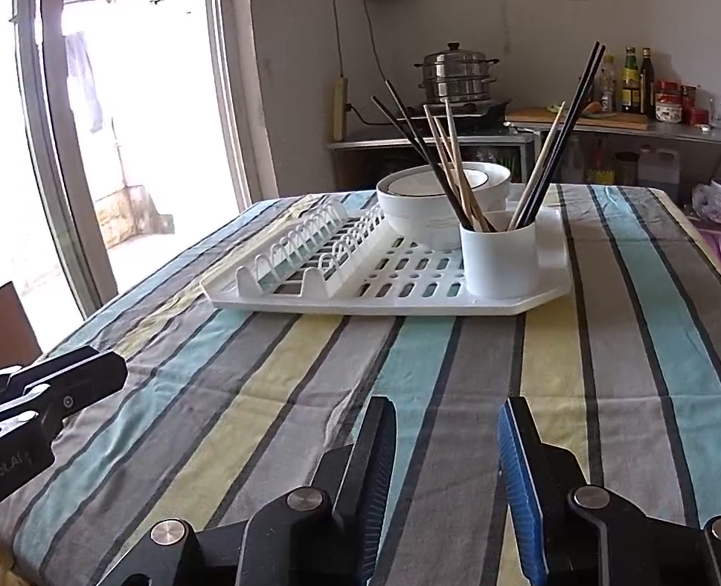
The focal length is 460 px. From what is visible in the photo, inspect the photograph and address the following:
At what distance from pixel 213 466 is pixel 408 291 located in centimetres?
24.2

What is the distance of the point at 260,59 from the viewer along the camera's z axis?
1.288 metres

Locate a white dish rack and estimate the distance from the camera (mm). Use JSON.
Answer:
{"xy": [268, 300], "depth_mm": 449}

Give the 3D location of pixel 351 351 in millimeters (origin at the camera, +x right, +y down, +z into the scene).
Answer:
(-8, 47, 368)

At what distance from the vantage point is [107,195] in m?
3.402

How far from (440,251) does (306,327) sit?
0.185 meters

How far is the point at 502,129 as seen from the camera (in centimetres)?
134.3

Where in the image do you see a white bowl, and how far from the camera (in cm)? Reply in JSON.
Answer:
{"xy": [425, 215], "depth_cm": 46.2}

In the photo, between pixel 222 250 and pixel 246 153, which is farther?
pixel 246 153

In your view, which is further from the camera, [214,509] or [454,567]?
[214,509]

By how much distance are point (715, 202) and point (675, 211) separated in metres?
1.038

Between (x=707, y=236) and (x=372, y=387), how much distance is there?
152.7cm

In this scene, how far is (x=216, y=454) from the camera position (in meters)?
0.285

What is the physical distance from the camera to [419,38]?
1.702 metres

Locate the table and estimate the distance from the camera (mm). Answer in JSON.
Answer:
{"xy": [670, 393], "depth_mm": 247}

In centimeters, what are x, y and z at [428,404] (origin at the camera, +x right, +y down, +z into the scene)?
(4.4, 7.4, 29.6)

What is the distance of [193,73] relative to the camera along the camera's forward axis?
1.398m

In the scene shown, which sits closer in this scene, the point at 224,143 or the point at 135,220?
the point at 224,143

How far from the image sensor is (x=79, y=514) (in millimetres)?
241

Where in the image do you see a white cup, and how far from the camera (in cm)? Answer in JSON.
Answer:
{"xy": [499, 259], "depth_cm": 36.4}

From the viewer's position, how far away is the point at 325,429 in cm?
29.1
